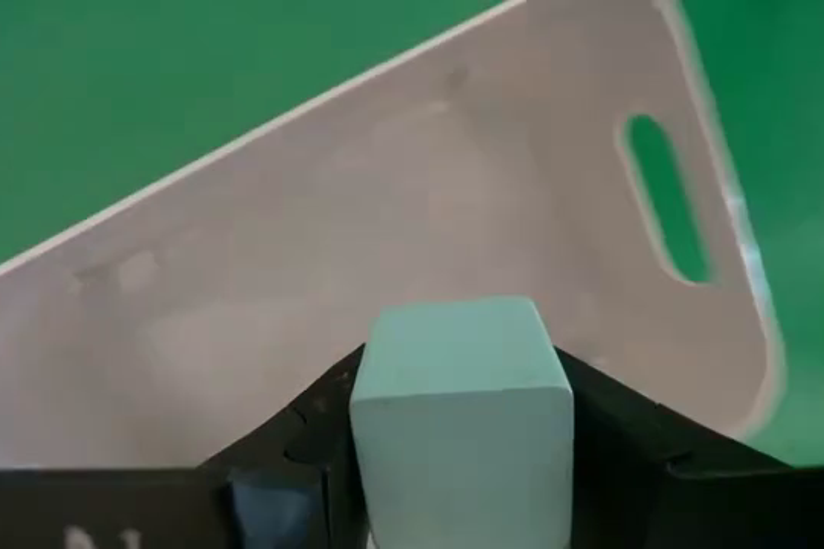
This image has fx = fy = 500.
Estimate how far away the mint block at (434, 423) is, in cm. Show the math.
Physical size ≈ 3.2 cm
Edges: (351, 423), (572, 423)
Size in the image = 572 - 351 = 221 px
Distance = focal length * physical size / size in the image = 500 * 3.2 / 221 = 7.2 cm
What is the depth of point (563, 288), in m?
0.223
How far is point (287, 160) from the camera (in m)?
0.179
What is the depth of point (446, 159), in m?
0.196
